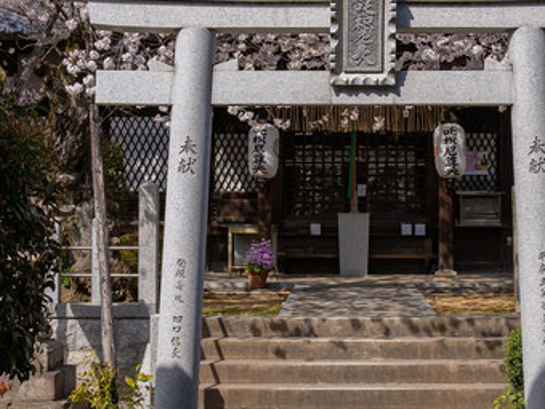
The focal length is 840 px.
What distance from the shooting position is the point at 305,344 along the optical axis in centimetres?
1109

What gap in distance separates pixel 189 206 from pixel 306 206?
434 inches

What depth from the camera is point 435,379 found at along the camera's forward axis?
414 inches

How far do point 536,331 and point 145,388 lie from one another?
445 centimetres

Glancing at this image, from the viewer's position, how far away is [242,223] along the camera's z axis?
17.8m

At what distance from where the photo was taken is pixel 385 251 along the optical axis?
17728 millimetres

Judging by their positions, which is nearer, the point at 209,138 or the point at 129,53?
the point at 209,138

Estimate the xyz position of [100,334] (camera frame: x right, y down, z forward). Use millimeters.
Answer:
(-2286, 1733, 11586)

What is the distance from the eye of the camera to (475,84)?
7450 mm

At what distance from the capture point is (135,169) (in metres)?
18.0

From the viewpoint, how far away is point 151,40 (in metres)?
13.8

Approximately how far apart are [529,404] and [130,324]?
19.7ft

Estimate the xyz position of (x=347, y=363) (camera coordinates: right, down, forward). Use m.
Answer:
(0.95, 2.01, 10.65)

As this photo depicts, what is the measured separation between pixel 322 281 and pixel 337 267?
1.79 meters

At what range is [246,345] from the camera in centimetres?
1112

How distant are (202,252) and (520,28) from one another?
3466 mm

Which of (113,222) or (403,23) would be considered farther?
(113,222)

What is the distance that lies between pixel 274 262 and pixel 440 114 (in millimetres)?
4441

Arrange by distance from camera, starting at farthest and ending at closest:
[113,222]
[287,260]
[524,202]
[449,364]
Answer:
[287,260]
[113,222]
[449,364]
[524,202]

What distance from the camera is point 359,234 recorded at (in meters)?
17.2

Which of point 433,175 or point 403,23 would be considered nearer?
point 403,23

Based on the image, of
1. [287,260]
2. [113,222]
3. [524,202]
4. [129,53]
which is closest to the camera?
[524,202]

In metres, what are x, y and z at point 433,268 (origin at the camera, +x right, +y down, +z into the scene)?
(3.45, 1.38, 17.86)
